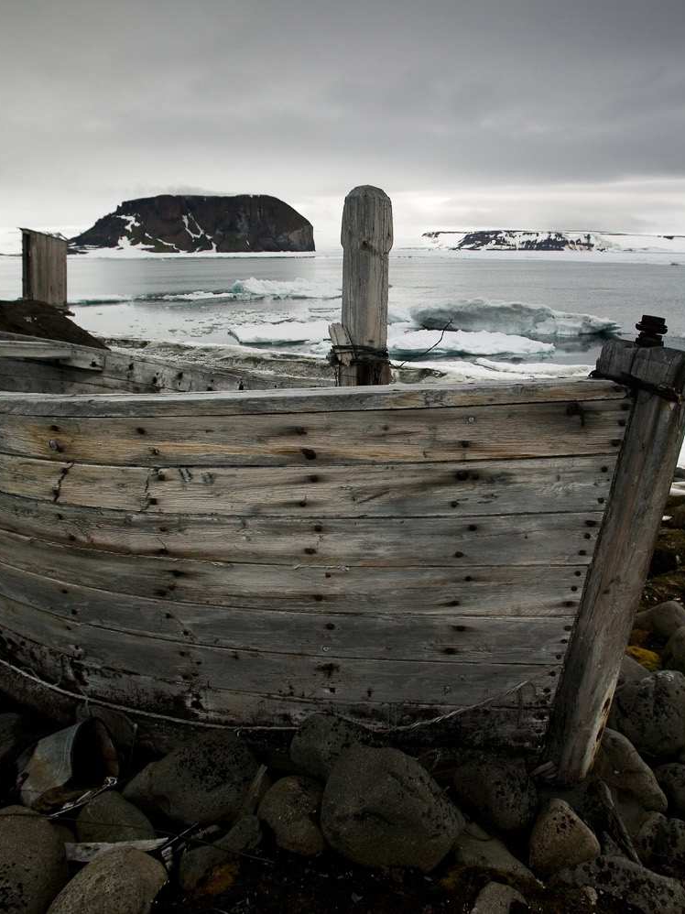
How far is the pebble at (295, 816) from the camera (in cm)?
237.9
